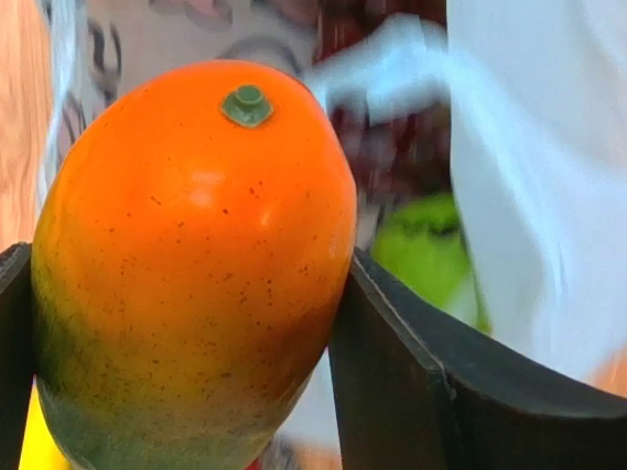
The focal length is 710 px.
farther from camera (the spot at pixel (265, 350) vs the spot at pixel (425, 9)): the spot at pixel (425, 9)
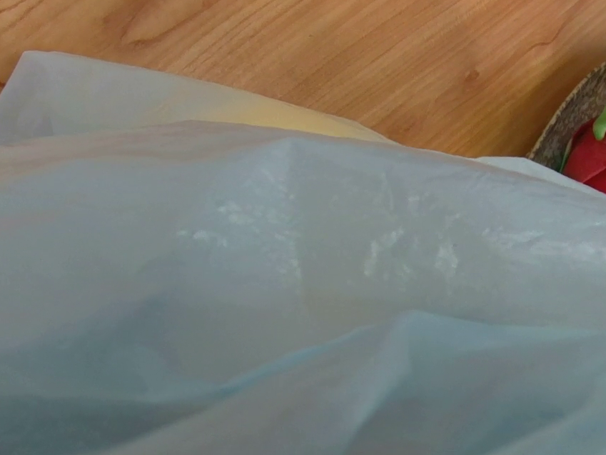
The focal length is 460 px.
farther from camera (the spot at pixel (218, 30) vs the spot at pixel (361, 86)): the spot at pixel (361, 86)
